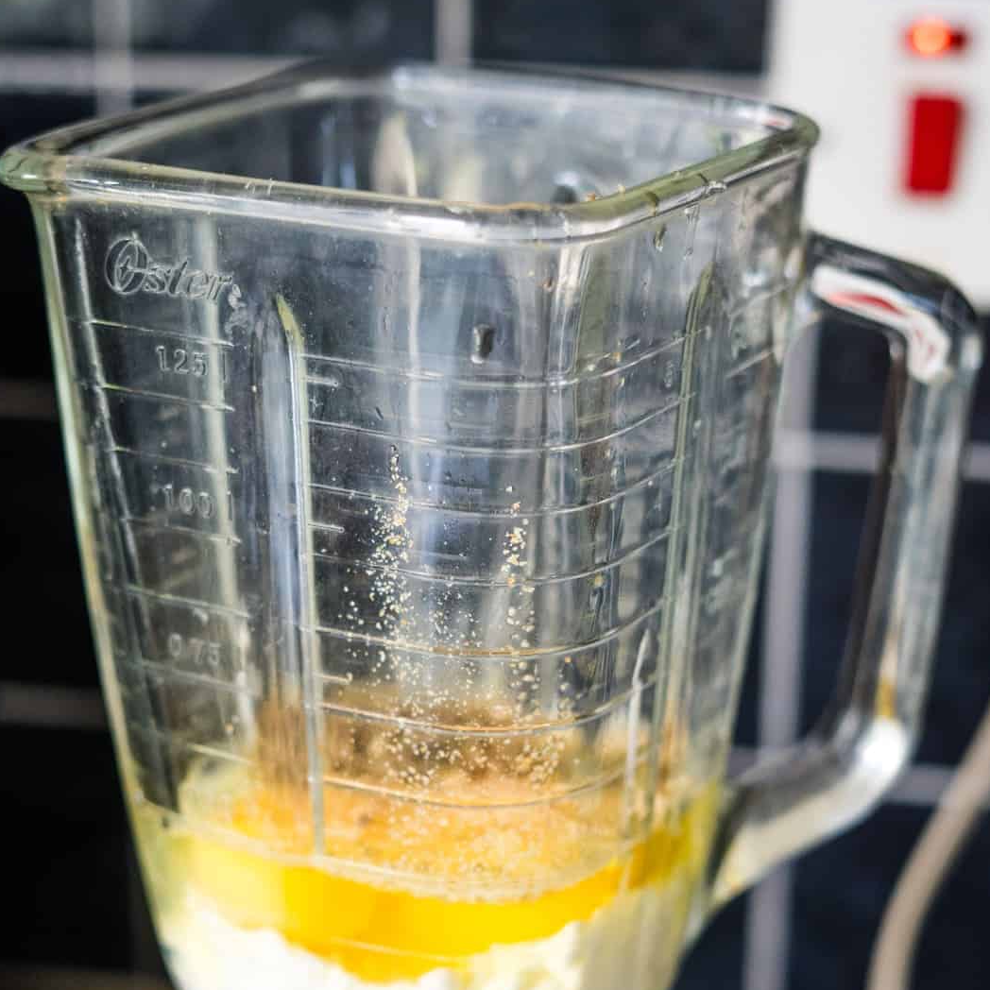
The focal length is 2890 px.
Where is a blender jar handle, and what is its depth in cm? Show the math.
Position in the image: (886, 566)
Opposite edges: (723, 902), (932, 275)
Apparent span = √((932 - 723)² + (902 - 275)²) = 661 px
Physical span ≈ 12.9 cm
Distance = focal length × physical span / apparent span = 2890 × 12.9 / 661 = 56.4 cm
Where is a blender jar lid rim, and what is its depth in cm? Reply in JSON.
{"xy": [459, 218], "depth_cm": 47.9}
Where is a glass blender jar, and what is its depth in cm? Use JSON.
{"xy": [459, 569], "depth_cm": 51.7}
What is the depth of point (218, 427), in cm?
52.4
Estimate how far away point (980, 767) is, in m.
0.729
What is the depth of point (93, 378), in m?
0.531
